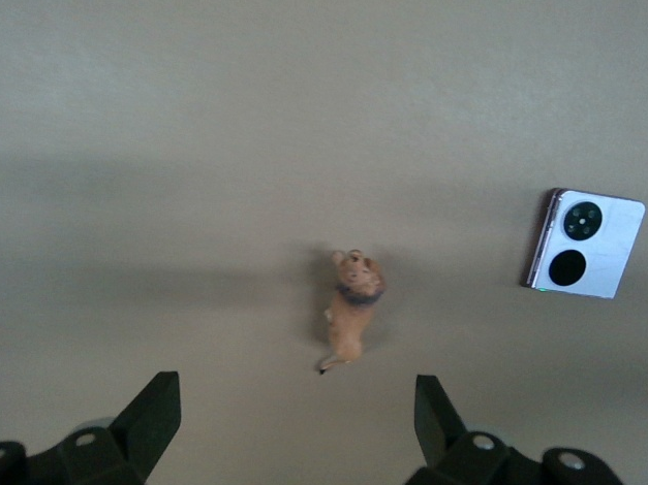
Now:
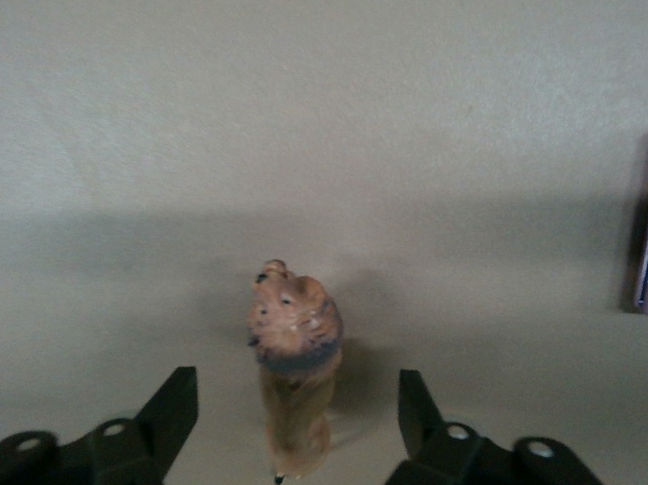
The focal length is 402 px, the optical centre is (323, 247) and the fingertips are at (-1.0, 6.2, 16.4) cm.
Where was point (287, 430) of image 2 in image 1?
[349, 335]
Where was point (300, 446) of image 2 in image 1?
[354, 343]
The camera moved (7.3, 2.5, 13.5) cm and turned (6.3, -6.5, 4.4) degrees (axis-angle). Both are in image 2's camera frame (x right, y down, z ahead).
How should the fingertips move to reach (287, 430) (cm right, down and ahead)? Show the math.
In image 1: (349, 335)
Lens distortion: small
Without the rotation = (349, 335) rotated by (-6.3, 6.5, -4.4) degrees = (406, 380)
Parallax in x = 406 - 287 = 119 px
Pixels from centre = 406 - 323 = 83 px
Depth = (focal length × move right - pixels from centre × move ahead) / parallax = (402 × 7.3 - 83 × 13.5) / 119 = (2934.6 - 1120.5) / 119 = 1814.1 / 119 = 15.2 cm
Right of the camera = (x - centre x) × depth / focal length = (287 - 323) × 15.2 / 402 = -1.4 cm
Down from the camera = (y - centre y) × depth / focal length = (430 - 247) × 15.2 / 402 = 6.9 cm
Offset = (right, down, depth) - fingertips = (-1.4, 6.9, 15.2) - (-1.0, 6.2, 16.4) = (-0.4, 0.7, -1.2) cm
Between the fingers? yes
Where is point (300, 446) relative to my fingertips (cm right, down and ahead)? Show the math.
In image 1: (354, 343)
Lens distortion: small
Without the rotation = (354, 343) rotated by (-6.3, 6.5, -4.4) degrees = (412, 389)
Parallax in x = 412 - 300 = 112 px
Pixels from centre = 412 - 323 = 89 px
Depth = (focal length × move right - pixels from centre × move ahead) / parallax = (402 × 7.3 - 89 × 13.5) / 112 = (2934.6 - 1201.5) / 112 = 1733.1 / 112 = 15.5 cm
Right of the camera = (x - centre x) × depth / focal length = (300 - 323) × 15.5 / 402 = -0.9 cm
Down from the camera = (y - centre y) × depth / focal length = (446 - 247) × 15.5 / 402 = 7.7 cm
Offset = (right, down, depth) - fingertips = (-0.9, 7.7, 15.5) - (-1.0, 6.2, 16.4) = (0.1, 1.5, -0.9) cm
Between the fingers? maybe
